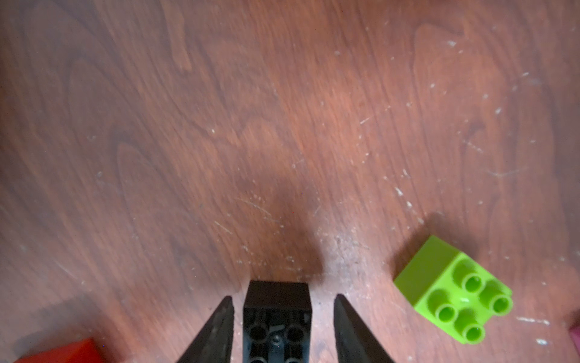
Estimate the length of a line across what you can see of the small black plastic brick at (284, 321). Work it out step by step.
True span ≈ 2.9 cm
Endpoints: (243, 321), (310, 322)
Span in the image = √((310 - 243)² + (322 - 321)²) = 67 px
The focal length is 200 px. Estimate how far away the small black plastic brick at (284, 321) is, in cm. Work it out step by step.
Distance from the camera = focal length · true span / span in the image = 200 · 2.9 / 67 = 8.7 cm
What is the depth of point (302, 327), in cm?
8.6
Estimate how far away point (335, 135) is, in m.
0.099
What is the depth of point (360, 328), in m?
0.073
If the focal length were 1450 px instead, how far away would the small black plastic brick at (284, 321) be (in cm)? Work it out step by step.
Distance from the camera = focal length · true span / span in the image = 1450 · 2.9 / 67 = 62.8 cm
